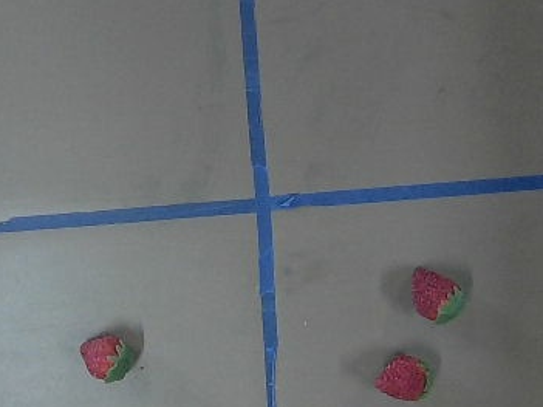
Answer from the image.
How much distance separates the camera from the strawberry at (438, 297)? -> 46.8cm.
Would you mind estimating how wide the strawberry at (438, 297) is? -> 3.3cm.
